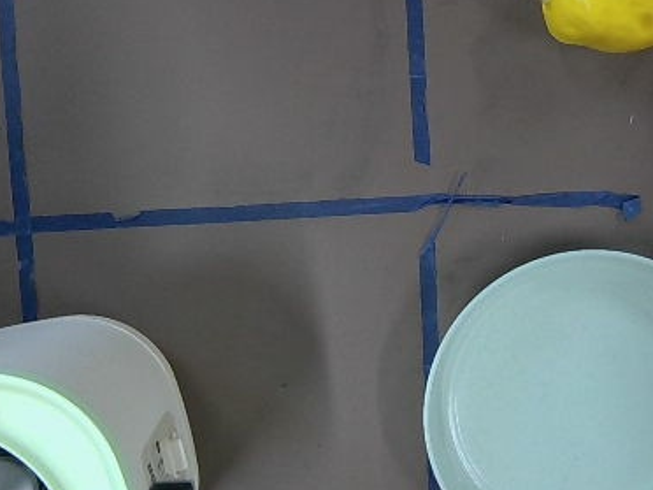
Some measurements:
* **the surface at (330,71) z distance from camera:** 19 in
* **the surface at (86,71) z distance from camera:** 20 in
* **the surface at (444,234) z distance from camera:** 20 in
